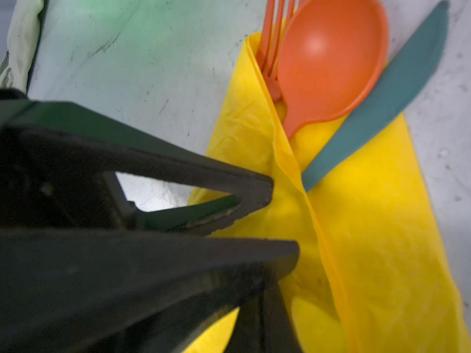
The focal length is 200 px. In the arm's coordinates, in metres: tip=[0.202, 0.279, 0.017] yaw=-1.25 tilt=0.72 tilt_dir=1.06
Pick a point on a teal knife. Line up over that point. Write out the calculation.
Teal knife: at (409, 70)
Spot straight below the gripper: (258, 283)
Gap right in the image ≈ 0.059 m
Gap up in the image ≈ 0.080 m
Image right, in the arm's axes = (cos(yaw), sin(yaw)) = (cos(-1.25), sin(-1.25)) = (0.315, -0.949)
Image up, in the arm's axes = (-sin(yaw), cos(yaw)) = (0.949, 0.315)
Move = gap right * image right + gap up * image up = 0.059 * (0.315, -0.949) + 0.080 * (0.949, 0.315) = (0.095, -0.031) m
Target = tip + move = (0.202, 0.279) + (0.095, -0.031) = (0.297, 0.248) m
Length of the move = sqrt(0.095^2 + (-0.031)^2) = 0.100 m
Lined up before moving (within 0.02 m)? 0.100 >= 0.02, so no
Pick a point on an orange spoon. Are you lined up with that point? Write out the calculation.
Orange spoon: at (335, 44)
Spot straight below the gripper: (258, 283)
Gap right in the image ≈ 0.036 m
Gap up in the image ≈ 0.092 m
Image right, in the arm's axes = (cos(yaw), sin(yaw)) = (cos(-1.25), sin(-1.25)) = (0.315, -0.949)
Image up, in the arm's axes = (-sin(yaw), cos(yaw)) = (0.949, 0.315)
Move = gap right * image right + gap up * image up = 0.036 * (0.315, -0.949) + 0.092 * (0.949, 0.315) = (0.099, -0.005) m
Target = tip + move = (0.202, 0.279) + (0.099, -0.005) = (0.301, 0.274) m
Length of the move = sqrt(0.099^2 + (-0.005)^2) = 0.099 m
Lined up (within 0.02 m)? 0.099 >= 0.02, so no
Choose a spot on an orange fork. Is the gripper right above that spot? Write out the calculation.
Orange fork: at (266, 54)
Spot straight below the gripper: (258, 283)
Gap right in the image ≈ 0.004 m
Gap up in the image ≈ 0.101 m
Image right, in the arm's axes = (cos(yaw), sin(yaw)) = (cos(-1.25), sin(-1.25)) = (0.315, -0.949)
Image up, in the arm's axes = (-sin(yaw), cos(yaw)) = (0.949, 0.315)
Move = gap right * image right + gap up * image up = 0.004 * (0.315, -0.949) + 0.101 * (0.949, 0.315) = (0.097, 0.028) m
Target = tip + move = (0.202, 0.279) + (0.097, 0.028) = (0.299, 0.307) m
Length of the move = sqrt(0.097^2 + 0.028^2) = 0.101 m
Lined up (within 0.02 m)? 0.101 >= 0.02, so no
